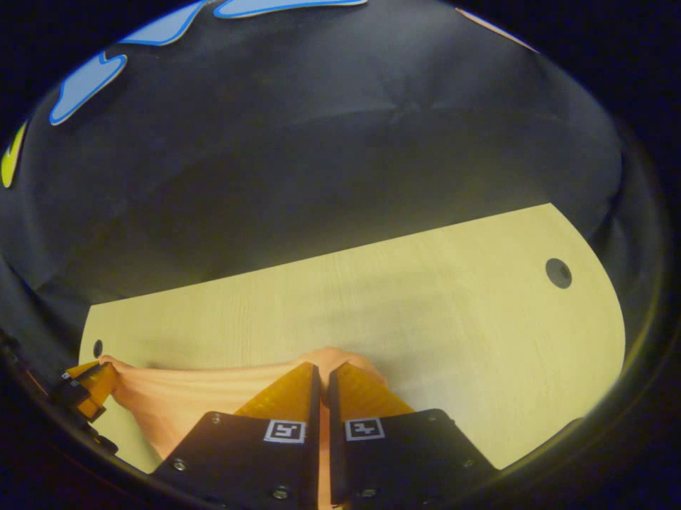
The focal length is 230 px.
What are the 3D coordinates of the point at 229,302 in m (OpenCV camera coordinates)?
(-0.166, 0.081, 0.305)

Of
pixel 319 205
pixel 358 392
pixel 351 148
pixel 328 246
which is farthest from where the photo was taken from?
pixel 328 246

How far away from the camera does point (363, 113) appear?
17.5 centimetres

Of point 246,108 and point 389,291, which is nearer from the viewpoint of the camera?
point 246,108

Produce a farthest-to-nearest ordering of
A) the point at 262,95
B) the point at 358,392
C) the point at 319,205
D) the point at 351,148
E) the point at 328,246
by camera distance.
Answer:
the point at 328,246
the point at 319,205
the point at 351,148
the point at 262,95
the point at 358,392

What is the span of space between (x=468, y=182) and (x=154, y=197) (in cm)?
39.1

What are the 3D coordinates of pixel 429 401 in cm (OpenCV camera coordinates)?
(10.0, 17.6, 17.9)

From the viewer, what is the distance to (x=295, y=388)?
0.091 m

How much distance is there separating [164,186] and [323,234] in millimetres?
205

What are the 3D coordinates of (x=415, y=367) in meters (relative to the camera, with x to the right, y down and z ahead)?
(0.086, 0.139, 0.212)

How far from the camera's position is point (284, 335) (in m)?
0.264

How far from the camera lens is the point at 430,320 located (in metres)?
0.243

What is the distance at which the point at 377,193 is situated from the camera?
0.832ft

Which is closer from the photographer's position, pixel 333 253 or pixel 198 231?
pixel 198 231

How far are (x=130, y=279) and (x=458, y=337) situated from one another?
20.33 inches

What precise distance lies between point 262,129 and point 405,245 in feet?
0.811

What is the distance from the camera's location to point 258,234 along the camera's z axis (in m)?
0.268

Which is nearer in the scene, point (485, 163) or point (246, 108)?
point (246, 108)

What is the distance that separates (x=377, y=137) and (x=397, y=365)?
0.273 metres

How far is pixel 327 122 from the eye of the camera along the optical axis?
0.177 m

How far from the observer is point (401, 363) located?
21.8 centimetres

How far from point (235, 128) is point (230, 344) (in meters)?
0.294

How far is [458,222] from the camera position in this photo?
320 mm
